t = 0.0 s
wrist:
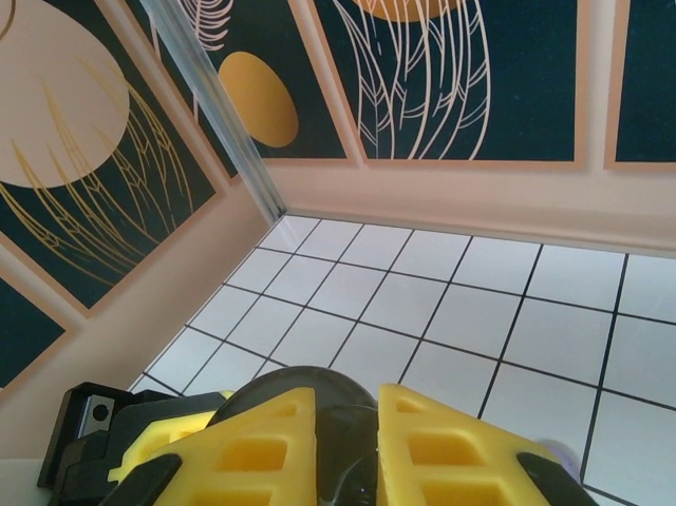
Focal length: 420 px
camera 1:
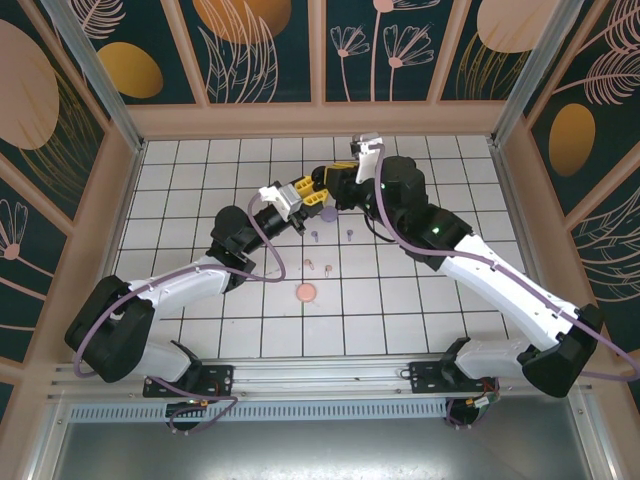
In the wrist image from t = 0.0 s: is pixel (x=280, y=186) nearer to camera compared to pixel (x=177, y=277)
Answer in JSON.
{"estimate": false}
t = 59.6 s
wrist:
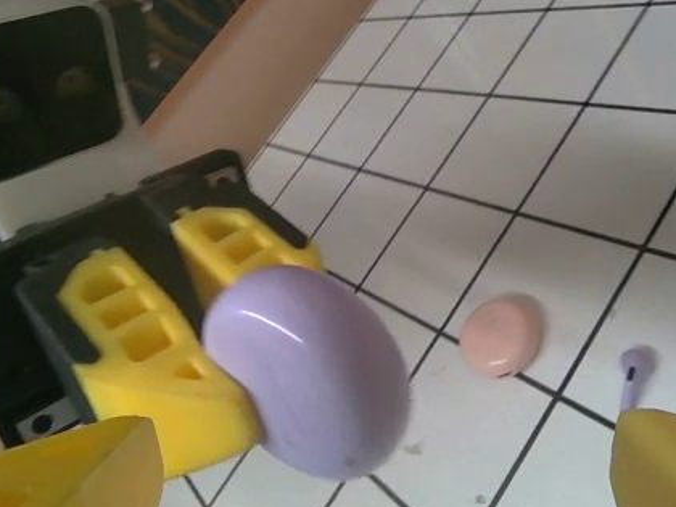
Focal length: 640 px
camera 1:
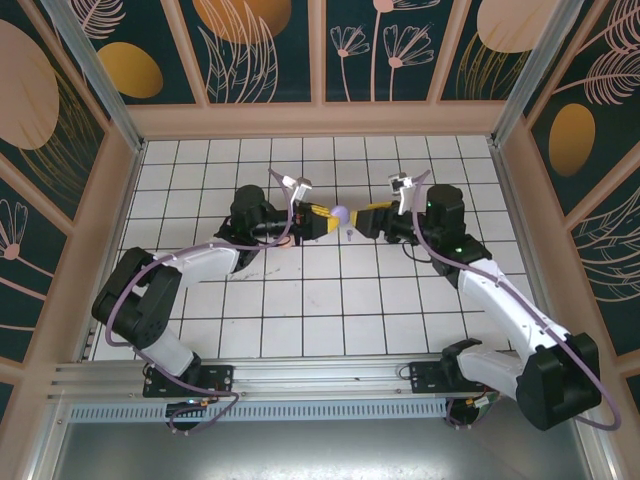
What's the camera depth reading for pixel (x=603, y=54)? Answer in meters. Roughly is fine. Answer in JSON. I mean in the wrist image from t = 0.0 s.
{"estimate_m": 0.42}
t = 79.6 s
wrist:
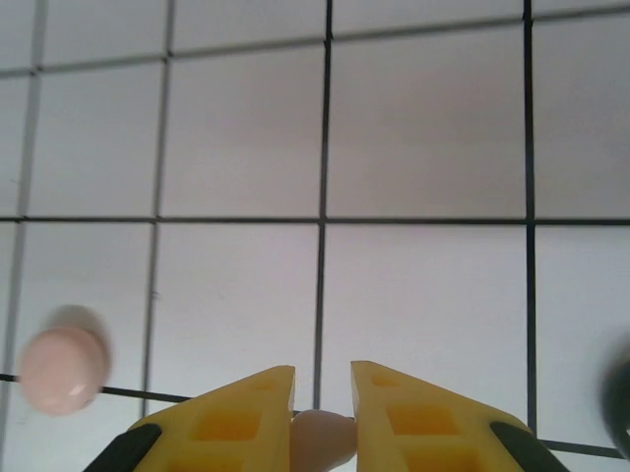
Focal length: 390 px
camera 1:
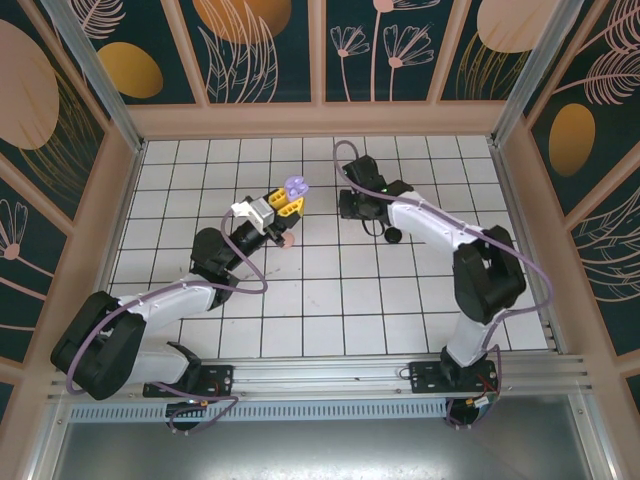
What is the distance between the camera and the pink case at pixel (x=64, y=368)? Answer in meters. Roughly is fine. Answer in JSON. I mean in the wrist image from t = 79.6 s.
{"estimate_m": 0.21}
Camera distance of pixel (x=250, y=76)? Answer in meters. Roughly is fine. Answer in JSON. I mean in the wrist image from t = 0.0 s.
{"estimate_m": 0.70}
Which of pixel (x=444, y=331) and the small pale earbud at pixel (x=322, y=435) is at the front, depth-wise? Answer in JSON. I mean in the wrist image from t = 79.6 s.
{"estimate": "small pale earbud at pixel (x=322, y=435)"}
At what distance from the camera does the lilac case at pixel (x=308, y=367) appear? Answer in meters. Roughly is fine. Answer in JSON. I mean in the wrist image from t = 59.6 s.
{"estimate_m": 0.12}
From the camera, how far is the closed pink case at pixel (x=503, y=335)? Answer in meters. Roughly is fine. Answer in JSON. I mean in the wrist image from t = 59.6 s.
{"estimate_m": 0.37}
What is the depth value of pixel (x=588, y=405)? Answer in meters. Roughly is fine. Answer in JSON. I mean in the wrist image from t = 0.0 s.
{"estimate_m": 0.41}
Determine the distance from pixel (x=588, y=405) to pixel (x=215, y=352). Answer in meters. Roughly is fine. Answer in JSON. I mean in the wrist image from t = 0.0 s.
{"estimate_m": 0.50}
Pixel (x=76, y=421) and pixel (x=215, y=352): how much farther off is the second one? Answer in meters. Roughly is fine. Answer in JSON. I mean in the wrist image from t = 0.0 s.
{"estimate_m": 0.50}
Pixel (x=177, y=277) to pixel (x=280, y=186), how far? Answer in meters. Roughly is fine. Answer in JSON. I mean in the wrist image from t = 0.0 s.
{"estimate_m": 0.28}
